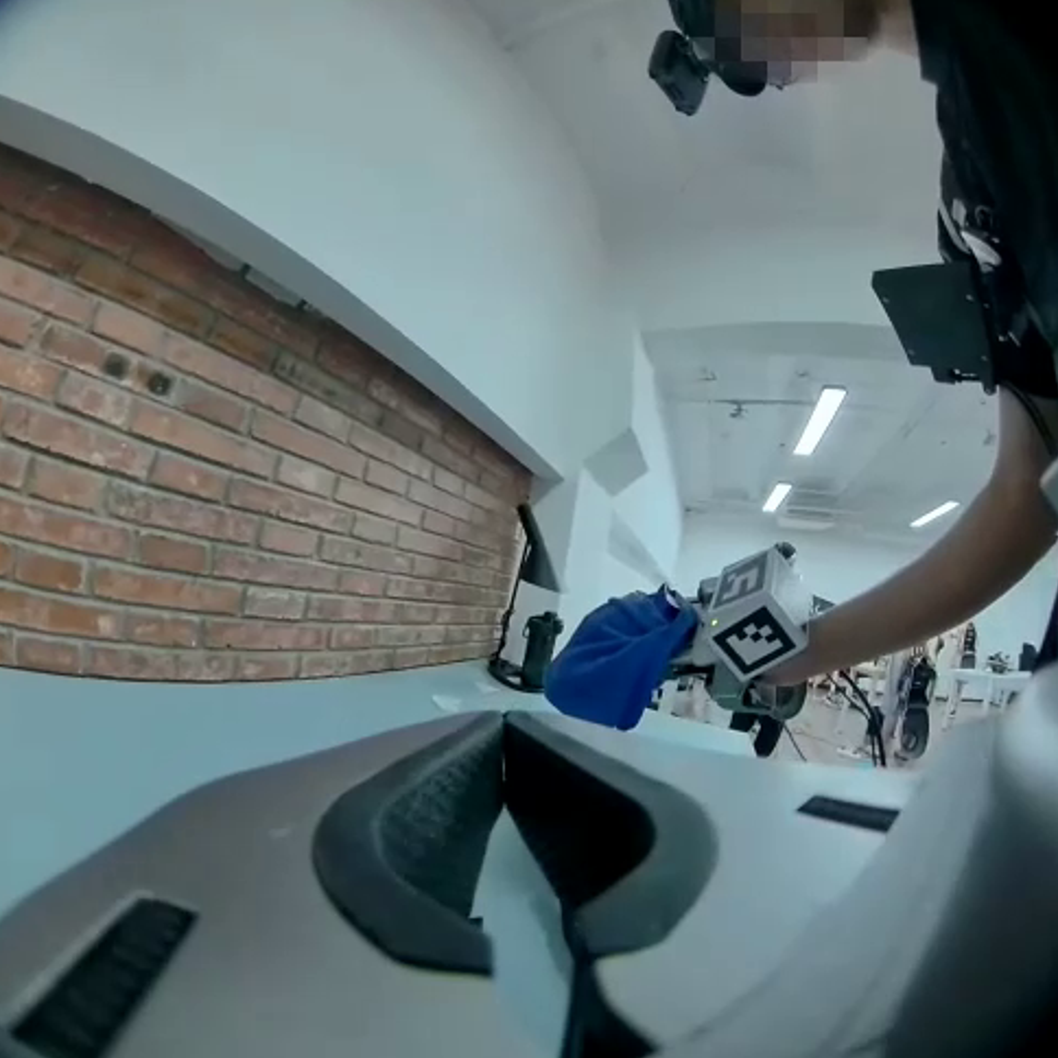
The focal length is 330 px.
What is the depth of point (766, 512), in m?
5.184
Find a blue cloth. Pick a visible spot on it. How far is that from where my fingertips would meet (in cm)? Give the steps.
Where the fingertips would meet: pixel (524, 698), depth ≈ 11.0 cm
Blue cloth: pixel (604, 678), depth ≈ 29.3 cm
Forward = object depth - fingertip depth = 29.3 - 11.0 = 18.3 cm
Right of the fingertips ≈ 9.0 cm
Down from the fingertips ≈ 7.2 cm
Distance = √(forward² + right² + down²) = √(18.3² + 9.0² + 7.2²) = 21.6 cm
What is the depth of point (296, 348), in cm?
48.1
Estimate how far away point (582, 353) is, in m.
1.145
